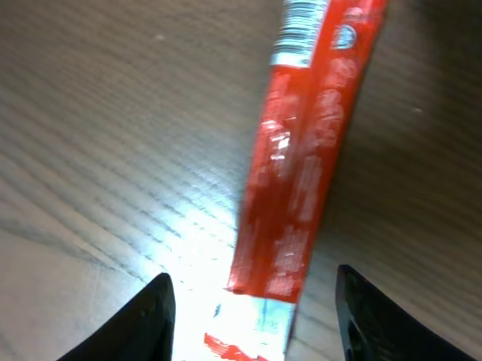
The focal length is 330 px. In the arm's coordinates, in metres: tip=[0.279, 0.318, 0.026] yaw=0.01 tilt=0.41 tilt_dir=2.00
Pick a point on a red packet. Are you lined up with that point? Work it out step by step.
Red packet: at (331, 26)
Going straight down, the gripper lands at: (258, 271)
Gap right in the image ≈ 0.024 m
Gap up in the image ≈ 0.083 m
Image right, in the arm's axes = (cos(yaw), sin(yaw)) = (cos(0.01), sin(0.01)) = (1.000, 0.010)
Image up, in the arm's axes = (-sin(yaw), cos(yaw)) = (-0.010, 1.000)
Move = gap right × image right + gap up × image up = 0.024 × (1.000, 0.010) + 0.083 × (-0.010, 1.000) = (0.023, 0.083) m
New position = tip + move = (0.279, 0.318) + (0.023, 0.083) = (0.302, 0.401) m
Distance to move = √(0.023² + 0.083²) = 0.086 m
Lined up (within 0.02 m)? 0.086 ≥ 0.02, so no
